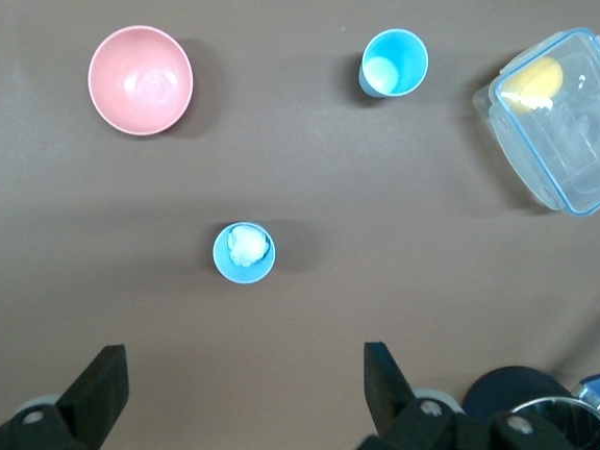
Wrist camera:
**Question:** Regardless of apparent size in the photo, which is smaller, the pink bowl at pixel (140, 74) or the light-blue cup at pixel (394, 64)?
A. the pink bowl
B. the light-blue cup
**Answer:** B

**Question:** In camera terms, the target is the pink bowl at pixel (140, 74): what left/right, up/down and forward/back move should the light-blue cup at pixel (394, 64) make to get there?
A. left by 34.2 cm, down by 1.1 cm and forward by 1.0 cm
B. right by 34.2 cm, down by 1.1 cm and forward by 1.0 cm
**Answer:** A

